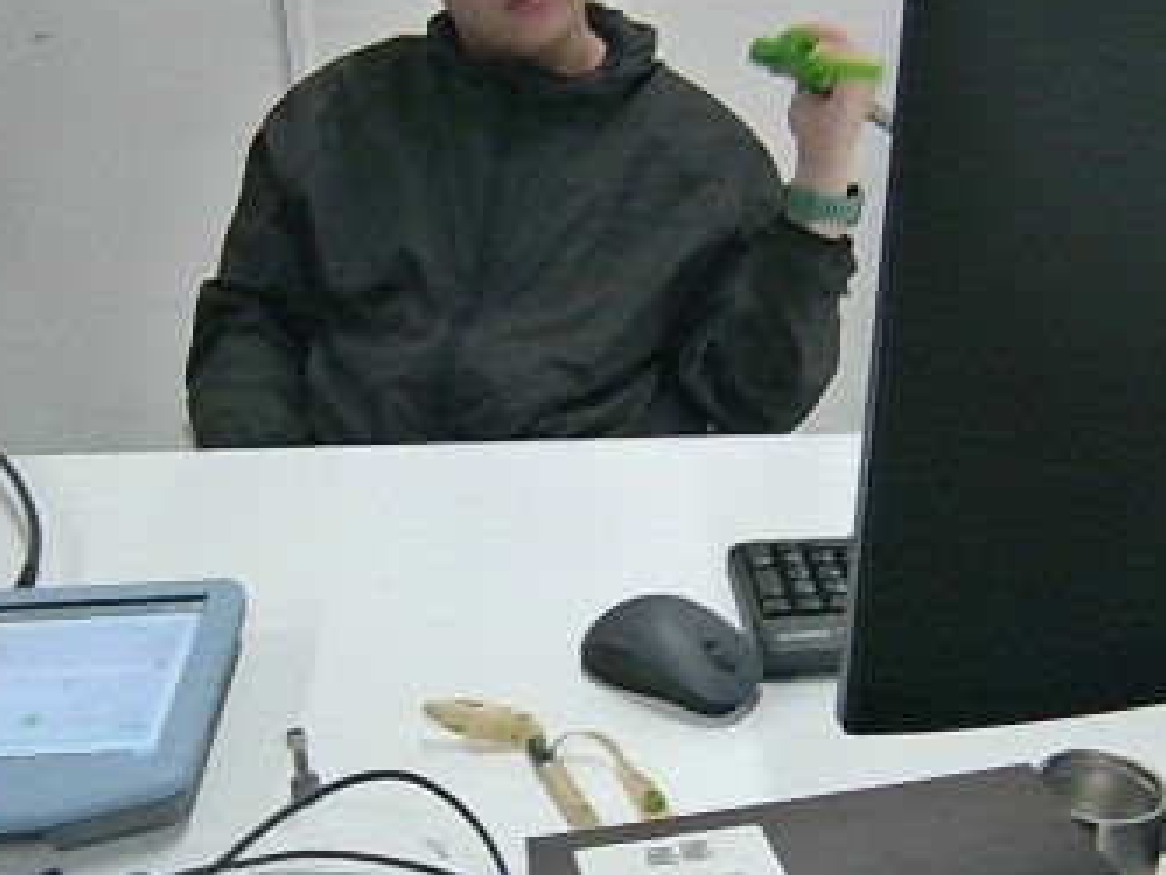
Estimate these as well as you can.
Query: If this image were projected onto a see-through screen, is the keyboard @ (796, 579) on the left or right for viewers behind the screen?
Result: Left.
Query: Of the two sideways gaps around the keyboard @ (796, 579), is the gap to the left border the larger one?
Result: Yes.
